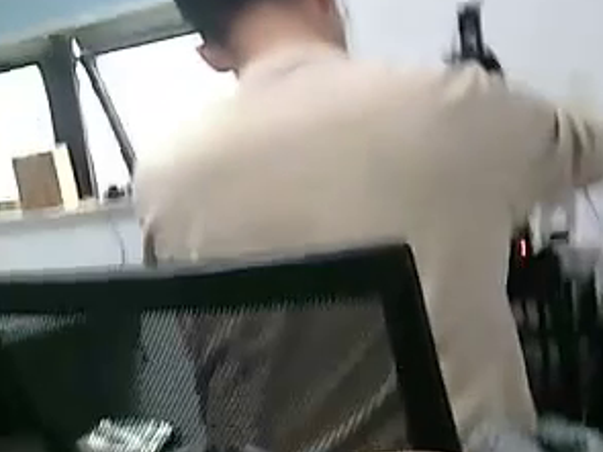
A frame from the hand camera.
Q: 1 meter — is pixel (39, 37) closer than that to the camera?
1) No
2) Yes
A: 1) No
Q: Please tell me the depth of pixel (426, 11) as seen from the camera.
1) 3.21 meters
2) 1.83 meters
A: 2) 1.83 meters
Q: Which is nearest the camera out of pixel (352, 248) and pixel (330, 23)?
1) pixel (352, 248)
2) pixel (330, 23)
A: 1) pixel (352, 248)
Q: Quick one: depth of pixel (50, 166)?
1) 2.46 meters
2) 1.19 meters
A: 1) 2.46 meters
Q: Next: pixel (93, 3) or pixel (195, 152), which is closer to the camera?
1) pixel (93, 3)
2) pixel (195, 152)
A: 2) pixel (195, 152)
